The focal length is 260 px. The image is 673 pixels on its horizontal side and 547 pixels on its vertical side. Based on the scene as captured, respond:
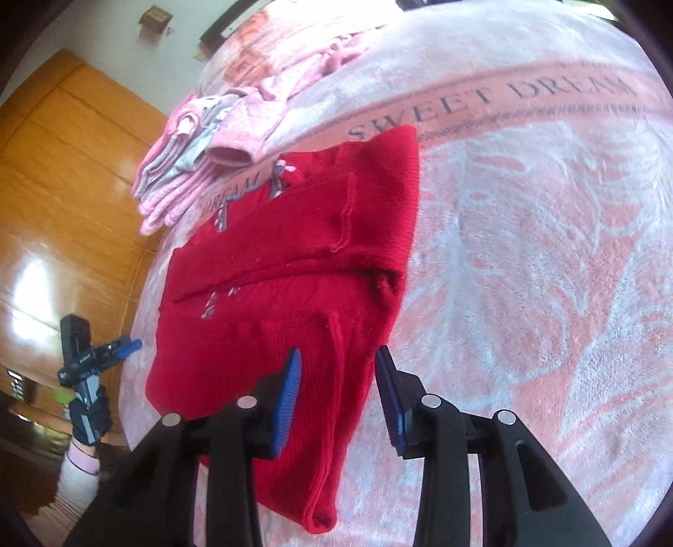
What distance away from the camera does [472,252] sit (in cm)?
15.0

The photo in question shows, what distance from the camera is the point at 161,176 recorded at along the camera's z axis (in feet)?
1.73

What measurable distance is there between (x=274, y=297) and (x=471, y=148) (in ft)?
0.72

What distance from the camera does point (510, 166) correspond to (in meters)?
0.15

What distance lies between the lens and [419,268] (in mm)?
170

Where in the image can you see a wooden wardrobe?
(63, 168)

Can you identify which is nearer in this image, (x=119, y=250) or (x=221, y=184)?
(x=221, y=184)

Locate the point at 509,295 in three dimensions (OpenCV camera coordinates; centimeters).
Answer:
(10.0, 0.5, 12.6)

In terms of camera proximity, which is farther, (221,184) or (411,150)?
(221,184)

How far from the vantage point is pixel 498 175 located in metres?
0.15

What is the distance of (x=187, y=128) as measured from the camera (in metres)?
0.42

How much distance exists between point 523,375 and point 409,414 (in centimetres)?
8.3

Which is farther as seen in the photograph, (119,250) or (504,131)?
(119,250)

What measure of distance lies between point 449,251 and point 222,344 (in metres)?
0.24

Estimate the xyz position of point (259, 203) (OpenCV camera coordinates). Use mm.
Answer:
(-104, -111, 326)

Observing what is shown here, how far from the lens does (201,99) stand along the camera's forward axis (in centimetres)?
44.3

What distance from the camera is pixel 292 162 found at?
29.1 centimetres

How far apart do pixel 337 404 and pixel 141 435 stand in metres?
0.49
